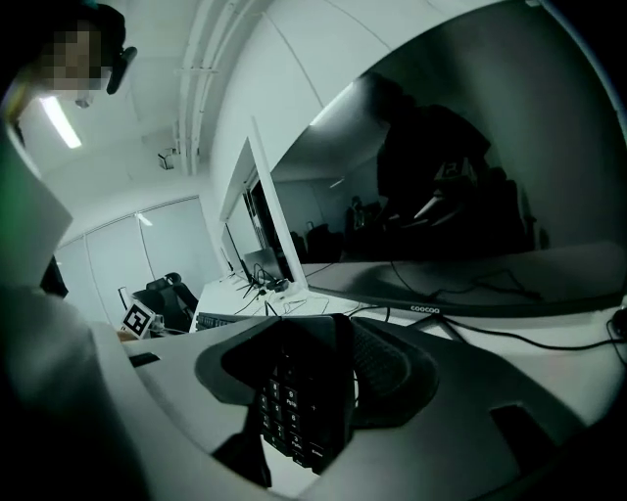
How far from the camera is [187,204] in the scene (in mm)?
2252

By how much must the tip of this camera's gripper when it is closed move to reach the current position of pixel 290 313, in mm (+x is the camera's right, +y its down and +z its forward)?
(-82, 207, 430)

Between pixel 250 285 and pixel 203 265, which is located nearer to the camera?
pixel 250 285

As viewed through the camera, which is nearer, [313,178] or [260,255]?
[313,178]

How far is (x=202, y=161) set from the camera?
7.758 feet

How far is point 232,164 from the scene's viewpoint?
4.036 ft

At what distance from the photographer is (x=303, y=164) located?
0.940ft

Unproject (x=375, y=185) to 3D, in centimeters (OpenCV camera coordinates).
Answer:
(8.8, -8.6, 19.3)

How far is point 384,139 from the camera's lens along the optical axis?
6.24 inches

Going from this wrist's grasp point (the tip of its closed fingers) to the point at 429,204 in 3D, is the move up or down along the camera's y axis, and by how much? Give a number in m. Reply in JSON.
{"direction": "up", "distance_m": 0.102}

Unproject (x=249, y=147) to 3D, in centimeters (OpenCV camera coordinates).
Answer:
(-49.1, -75.6, 96.1)

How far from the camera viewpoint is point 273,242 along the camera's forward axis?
1689 mm

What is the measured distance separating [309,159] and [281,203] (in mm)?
159

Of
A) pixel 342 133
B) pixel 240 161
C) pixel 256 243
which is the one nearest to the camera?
pixel 342 133

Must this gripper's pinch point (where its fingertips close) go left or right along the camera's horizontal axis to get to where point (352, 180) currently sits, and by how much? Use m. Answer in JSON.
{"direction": "right", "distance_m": 0.068}

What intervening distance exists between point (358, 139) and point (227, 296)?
4.206ft

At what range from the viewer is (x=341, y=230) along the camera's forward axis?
270 mm

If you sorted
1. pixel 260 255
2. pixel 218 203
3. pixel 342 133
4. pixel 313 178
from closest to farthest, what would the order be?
pixel 342 133 → pixel 313 178 → pixel 260 255 → pixel 218 203

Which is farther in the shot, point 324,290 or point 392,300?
point 324,290

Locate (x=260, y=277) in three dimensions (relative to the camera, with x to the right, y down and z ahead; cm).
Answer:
(-42.9, 25.2, 113.7)

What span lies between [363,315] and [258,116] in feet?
3.80

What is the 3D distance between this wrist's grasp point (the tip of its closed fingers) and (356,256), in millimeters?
181

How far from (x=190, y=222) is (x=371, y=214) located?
317.6 centimetres

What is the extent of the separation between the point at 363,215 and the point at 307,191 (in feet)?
0.46

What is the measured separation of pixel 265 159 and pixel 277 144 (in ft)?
0.50

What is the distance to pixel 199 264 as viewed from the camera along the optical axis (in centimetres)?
234.1

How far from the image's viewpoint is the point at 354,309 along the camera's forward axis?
422mm
